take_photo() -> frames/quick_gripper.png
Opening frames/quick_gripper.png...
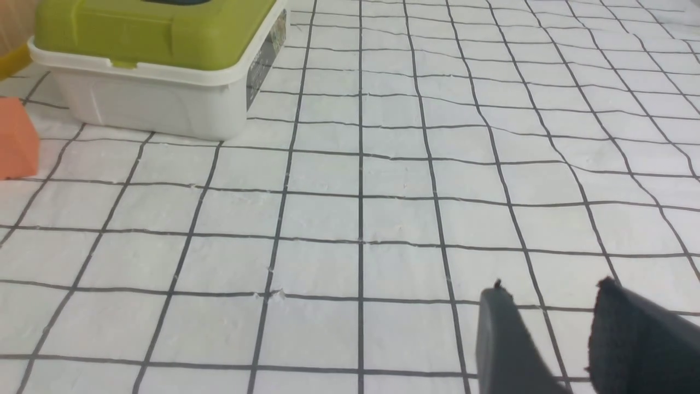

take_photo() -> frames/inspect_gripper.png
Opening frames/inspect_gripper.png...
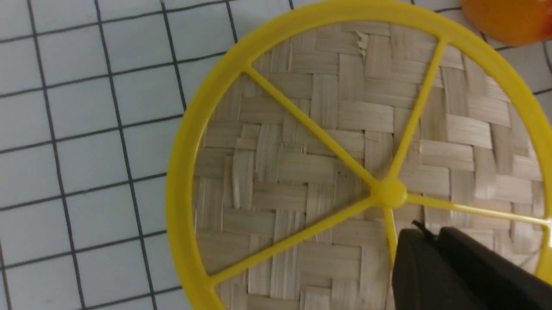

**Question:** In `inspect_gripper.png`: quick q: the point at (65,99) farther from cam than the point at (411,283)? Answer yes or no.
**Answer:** Yes.

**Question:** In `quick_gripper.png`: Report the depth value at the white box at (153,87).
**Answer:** Roughly 38.0 cm.

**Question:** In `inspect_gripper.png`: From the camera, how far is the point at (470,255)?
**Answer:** Roughly 9.7 cm.

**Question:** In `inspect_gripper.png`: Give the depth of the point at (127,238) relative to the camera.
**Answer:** Roughly 28.6 cm.

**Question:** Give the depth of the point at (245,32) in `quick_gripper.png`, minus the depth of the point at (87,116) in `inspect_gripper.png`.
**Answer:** 10.2 cm.

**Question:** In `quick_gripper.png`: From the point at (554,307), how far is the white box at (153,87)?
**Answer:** Roughly 32.4 cm.

